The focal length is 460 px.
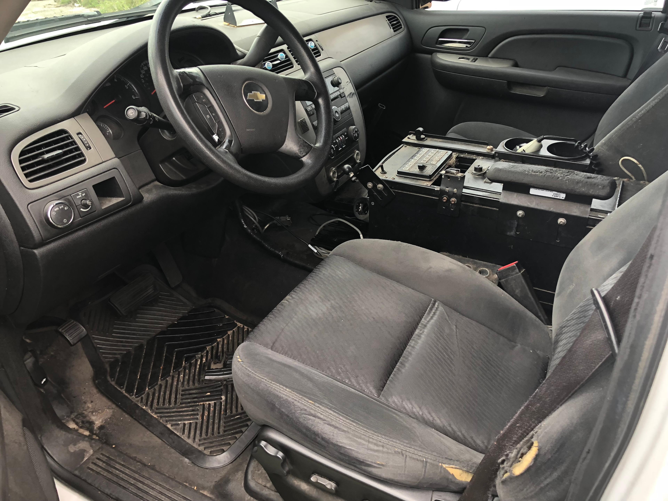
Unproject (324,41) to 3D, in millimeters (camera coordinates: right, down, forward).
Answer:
(-43, -910, 2012)

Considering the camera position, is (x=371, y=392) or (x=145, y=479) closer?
(x=371, y=392)

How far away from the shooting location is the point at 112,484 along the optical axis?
1.23 m

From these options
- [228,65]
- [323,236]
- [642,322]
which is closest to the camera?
[642,322]

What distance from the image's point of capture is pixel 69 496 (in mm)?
1179

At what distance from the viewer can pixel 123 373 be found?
1.53 meters

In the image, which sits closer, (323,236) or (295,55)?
(295,55)

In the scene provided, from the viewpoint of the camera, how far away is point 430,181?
1438mm

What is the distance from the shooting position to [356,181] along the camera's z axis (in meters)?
2.33

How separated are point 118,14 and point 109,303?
3.29ft

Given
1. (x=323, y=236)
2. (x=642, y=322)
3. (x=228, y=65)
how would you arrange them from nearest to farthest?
1. (x=642, y=322)
2. (x=228, y=65)
3. (x=323, y=236)

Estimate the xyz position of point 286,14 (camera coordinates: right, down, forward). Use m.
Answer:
(-0.21, -1.06, 2.07)

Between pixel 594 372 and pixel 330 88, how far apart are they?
5.20ft

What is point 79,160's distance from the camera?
1.10 m

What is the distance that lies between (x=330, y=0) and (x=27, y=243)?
1.97m

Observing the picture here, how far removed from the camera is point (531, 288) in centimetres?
133

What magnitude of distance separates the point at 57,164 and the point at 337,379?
31.5 inches

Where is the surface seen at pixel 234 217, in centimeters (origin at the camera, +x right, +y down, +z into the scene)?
(-41, -14, 190)

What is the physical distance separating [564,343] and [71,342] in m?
1.45

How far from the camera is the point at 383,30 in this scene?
2393mm

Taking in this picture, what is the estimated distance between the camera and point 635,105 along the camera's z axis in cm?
138

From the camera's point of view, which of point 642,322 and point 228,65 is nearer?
point 642,322

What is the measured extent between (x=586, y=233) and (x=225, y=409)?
1.17 meters
